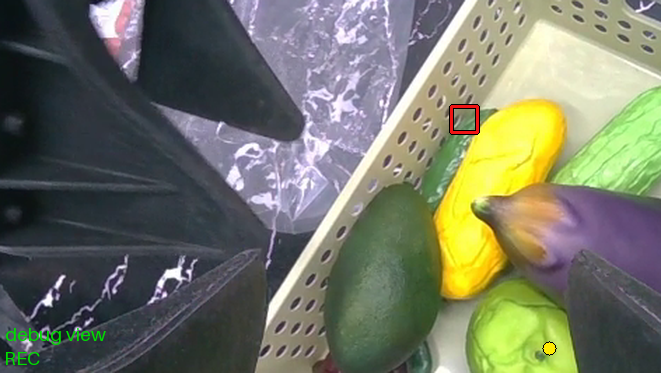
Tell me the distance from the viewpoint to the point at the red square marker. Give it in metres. approx. 0.352 meters
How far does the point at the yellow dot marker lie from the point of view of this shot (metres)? approx. 0.270 meters
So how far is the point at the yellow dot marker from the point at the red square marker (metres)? approx. 0.143 meters
